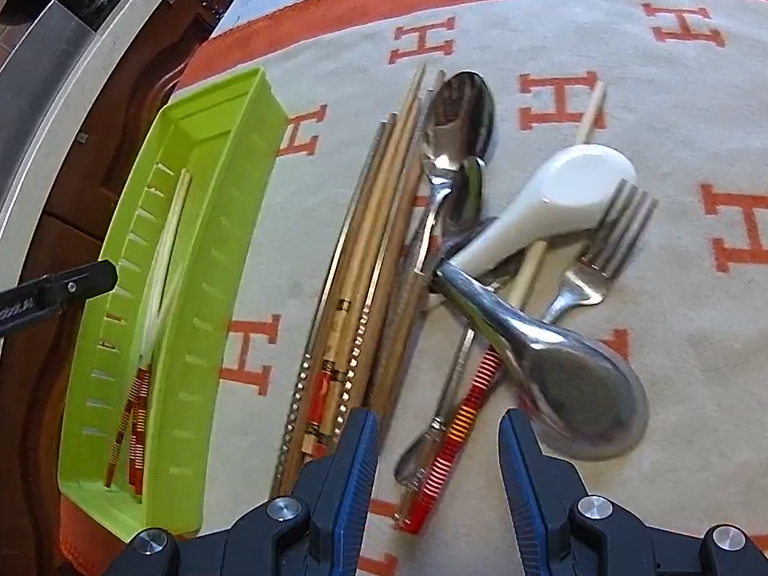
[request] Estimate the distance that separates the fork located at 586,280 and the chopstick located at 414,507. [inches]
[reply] 4.7 in
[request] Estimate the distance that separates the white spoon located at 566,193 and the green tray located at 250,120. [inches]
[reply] 7.6 in
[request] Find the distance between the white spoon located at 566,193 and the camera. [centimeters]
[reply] 18.3 cm
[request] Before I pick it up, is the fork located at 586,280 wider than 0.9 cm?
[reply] yep
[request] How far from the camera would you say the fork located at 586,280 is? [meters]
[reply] 0.186 m
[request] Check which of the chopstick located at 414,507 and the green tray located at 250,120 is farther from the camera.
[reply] the green tray
